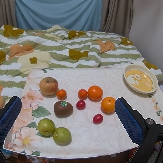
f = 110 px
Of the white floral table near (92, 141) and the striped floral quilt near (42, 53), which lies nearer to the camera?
white floral table
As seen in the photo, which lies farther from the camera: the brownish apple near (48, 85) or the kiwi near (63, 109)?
brownish apple
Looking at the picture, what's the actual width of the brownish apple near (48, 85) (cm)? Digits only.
7.0
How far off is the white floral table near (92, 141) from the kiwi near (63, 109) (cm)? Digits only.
14.2
